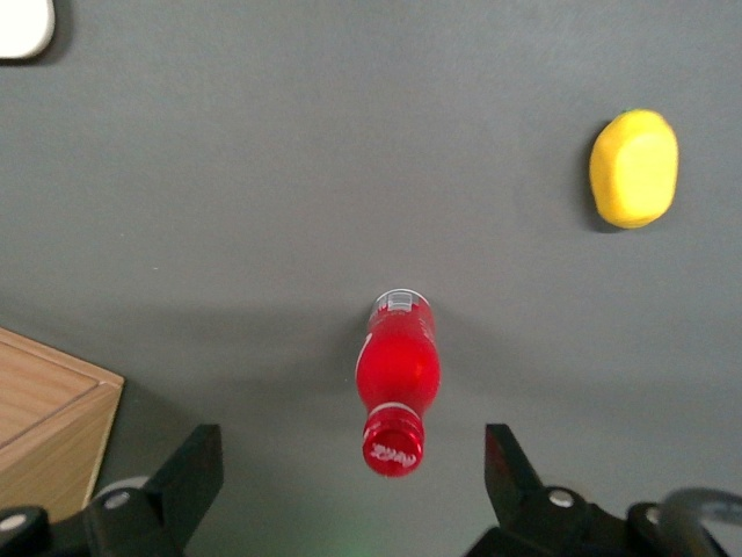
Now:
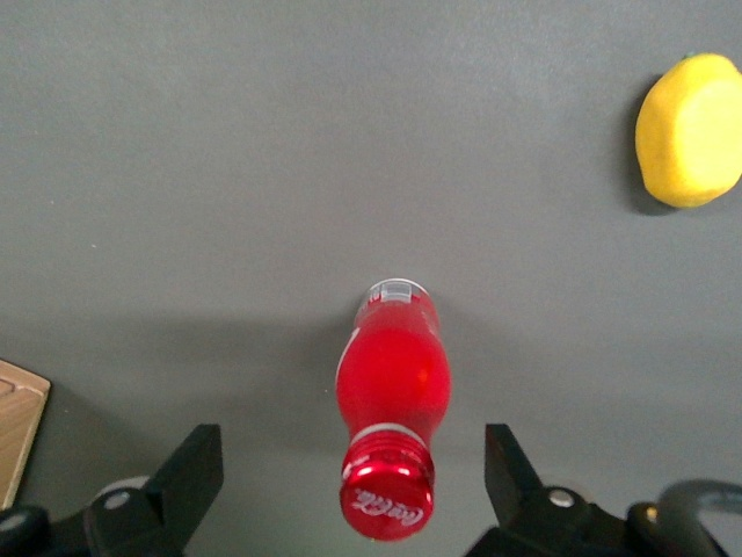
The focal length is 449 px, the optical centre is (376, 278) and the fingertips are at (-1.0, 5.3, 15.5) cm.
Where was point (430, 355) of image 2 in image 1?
[425, 353]
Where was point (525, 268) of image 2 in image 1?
[506, 278]
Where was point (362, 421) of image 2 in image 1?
[375, 401]
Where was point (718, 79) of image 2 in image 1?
[646, 132]
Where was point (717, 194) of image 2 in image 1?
[651, 219]
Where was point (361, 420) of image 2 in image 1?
[374, 401]
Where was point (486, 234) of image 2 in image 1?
[473, 250]
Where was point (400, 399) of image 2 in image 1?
[402, 386]
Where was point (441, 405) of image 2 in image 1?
[432, 390]
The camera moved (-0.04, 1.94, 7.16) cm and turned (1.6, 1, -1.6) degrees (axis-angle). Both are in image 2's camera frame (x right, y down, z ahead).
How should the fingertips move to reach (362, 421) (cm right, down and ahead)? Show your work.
In image 1: (375, 401)
Lens distortion: small
Corrected for the turn = (375, 401) rotated by (-1.6, -1, 1.6) degrees = (363, 414)
Shift in y = 414 - 421 = -7 px, too small to triangulate
Depth by eye ≈ 15.7 cm
Right of the camera = (x - centre x) × depth / focal length = (362 - 376) × 15.7 / 449 = -0.5 cm
Down from the camera = (y - centre y) × depth / focal length = (421 - 278) × 15.7 / 449 = 5.0 cm
From the fingertips = (right, down, depth) - fingertips = (-0.5, 5.0, 15.7) - (-1.0, 5.3, 15.5) = (0.5, -0.3, 0.2) cm
Is that point where the fingertips would close? yes
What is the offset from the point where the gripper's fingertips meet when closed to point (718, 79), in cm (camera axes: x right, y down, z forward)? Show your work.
In image 1: (646, 132)
Lens distortion: small
Corrected for the turn = (646, 132) rotated by (-1.6, -1, 1.6) degrees = (637, 154)
Shift in x = 637 - 718 = -81 px
Pixels from centre = 637 - 376 = 261 px
Depth = (focal length × move right - pixels from centre × move ahead) / shift = (449 × (-0.04) - 261 × 7.16) / (-81) = (-17.96 - 1868.76) / (-81) = -1886.72 / (-81) = 23.3 cm
Right of the camera ≈ 18.0 cm
Down from the camera ≈ -10.5 cm
From the fingertips = (right, down, depth) - fingertips = (18.0, -10.5, 23.3) - (-1.0, 5.3, 15.5) = (19.0, -15.8, 7.8) cm
Is that point where the fingertips would close? no
